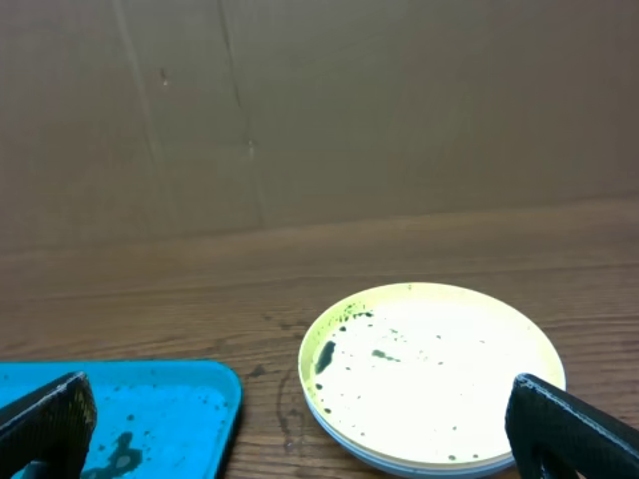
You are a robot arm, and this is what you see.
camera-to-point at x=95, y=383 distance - 378 millimeters
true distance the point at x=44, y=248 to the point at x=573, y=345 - 766 millimeters
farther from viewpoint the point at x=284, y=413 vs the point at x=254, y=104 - the point at x=254, y=104
